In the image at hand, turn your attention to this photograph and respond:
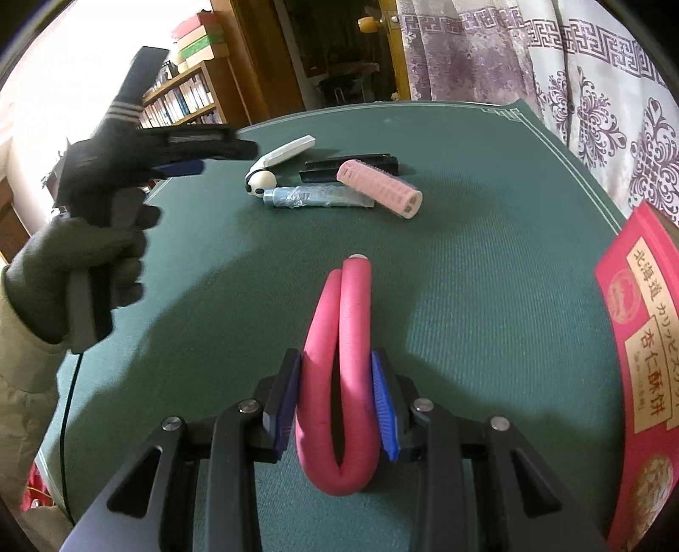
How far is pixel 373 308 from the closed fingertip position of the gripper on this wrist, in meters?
0.04

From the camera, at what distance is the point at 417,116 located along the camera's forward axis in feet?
1.14

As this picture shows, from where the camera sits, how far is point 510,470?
44 millimetres

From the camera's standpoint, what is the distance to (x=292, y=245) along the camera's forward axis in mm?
201

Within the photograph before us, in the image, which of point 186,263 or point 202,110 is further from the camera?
point 202,110

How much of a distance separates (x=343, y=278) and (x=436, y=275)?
0.06m

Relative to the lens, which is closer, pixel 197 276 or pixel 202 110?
pixel 197 276

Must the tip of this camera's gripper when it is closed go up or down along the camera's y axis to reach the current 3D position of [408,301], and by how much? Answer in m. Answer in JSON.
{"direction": "up", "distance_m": 0.030}

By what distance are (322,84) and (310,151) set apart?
302.6cm

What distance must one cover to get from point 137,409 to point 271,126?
0.55 m

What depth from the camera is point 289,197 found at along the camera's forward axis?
22.6cm

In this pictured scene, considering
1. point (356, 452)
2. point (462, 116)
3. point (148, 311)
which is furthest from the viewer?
point (462, 116)

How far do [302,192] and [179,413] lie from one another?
0.20 meters

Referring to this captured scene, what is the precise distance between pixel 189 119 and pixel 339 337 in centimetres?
158.7

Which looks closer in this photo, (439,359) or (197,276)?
(439,359)

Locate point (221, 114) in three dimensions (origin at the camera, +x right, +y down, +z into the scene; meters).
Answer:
(-0.589, -0.910, 1.039)

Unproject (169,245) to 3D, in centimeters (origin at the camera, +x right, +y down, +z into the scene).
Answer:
(-19.6, -5.2, 26.1)

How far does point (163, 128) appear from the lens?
111mm

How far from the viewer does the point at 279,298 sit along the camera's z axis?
16.9 cm

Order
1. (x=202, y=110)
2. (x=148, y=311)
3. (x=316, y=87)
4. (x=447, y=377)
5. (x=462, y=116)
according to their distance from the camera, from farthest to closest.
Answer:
(x=316, y=87)
(x=202, y=110)
(x=462, y=116)
(x=148, y=311)
(x=447, y=377)

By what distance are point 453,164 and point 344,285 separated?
206mm

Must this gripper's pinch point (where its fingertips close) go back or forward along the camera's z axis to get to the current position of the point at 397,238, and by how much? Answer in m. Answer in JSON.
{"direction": "forward", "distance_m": 0.050}

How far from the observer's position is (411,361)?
0.402 feet

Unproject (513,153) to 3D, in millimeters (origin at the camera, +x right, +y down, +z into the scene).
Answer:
(220, -167, 232)

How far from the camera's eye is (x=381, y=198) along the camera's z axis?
0.19 meters

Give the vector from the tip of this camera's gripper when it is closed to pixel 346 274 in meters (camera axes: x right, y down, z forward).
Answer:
(0.005, -0.044, 0.005)

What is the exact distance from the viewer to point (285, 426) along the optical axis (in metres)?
0.08
